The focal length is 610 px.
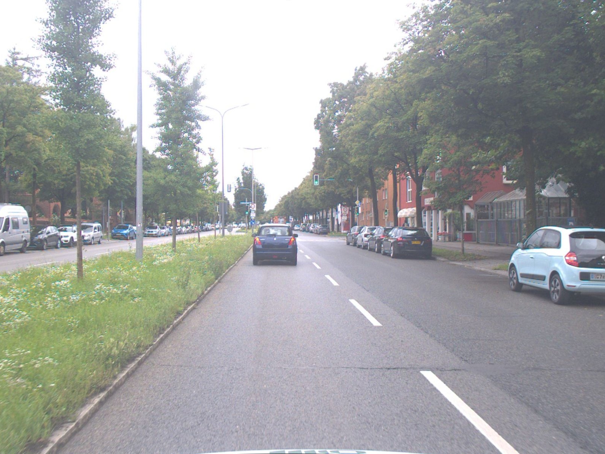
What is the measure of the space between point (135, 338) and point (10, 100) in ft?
132

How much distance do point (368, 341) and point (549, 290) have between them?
674cm

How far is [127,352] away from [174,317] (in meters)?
2.80

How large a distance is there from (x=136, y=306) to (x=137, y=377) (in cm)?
237

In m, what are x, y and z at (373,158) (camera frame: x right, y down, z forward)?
(4.35, -4.04, 37.81)

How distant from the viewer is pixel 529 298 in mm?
13603

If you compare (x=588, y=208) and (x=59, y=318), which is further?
(x=588, y=208)

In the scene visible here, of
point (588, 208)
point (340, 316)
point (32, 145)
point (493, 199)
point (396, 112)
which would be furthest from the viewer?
point (493, 199)

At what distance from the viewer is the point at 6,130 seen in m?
42.7

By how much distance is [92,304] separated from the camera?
27.3 feet

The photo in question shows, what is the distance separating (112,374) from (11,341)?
4.60 ft

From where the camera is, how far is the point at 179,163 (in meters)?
22.9

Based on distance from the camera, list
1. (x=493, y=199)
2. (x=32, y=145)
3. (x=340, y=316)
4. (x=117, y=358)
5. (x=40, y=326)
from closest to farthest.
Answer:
(x=117, y=358) → (x=40, y=326) → (x=340, y=316) → (x=32, y=145) → (x=493, y=199)

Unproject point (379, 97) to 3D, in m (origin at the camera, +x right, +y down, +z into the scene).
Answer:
(4.25, -6.84, 34.03)

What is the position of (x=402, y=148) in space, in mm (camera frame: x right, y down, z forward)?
(5459, -4061, 33376)

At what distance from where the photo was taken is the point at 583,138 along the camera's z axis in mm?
22031

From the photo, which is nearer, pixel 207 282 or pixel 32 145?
pixel 207 282

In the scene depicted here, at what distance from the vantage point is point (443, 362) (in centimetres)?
705

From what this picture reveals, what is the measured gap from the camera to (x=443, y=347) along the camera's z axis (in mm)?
7967

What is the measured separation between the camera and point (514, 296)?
1393 cm

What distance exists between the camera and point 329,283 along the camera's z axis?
52.6 feet

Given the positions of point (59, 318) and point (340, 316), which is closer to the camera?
point (59, 318)

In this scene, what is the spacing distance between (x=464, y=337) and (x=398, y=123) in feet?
85.1
